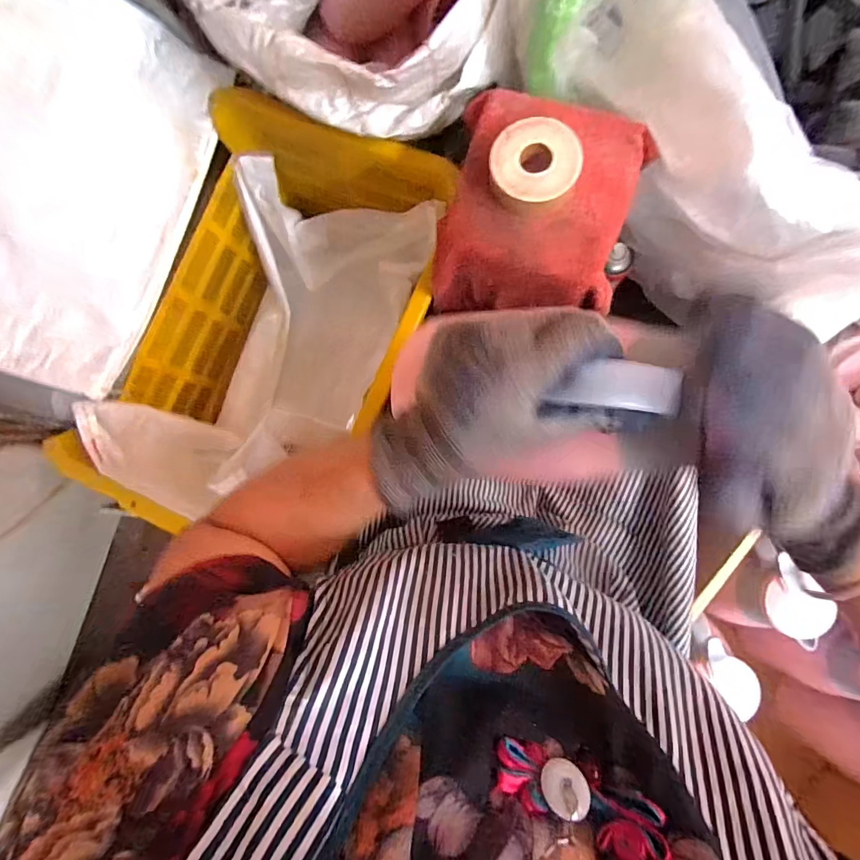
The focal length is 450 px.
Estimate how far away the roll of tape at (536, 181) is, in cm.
51.8
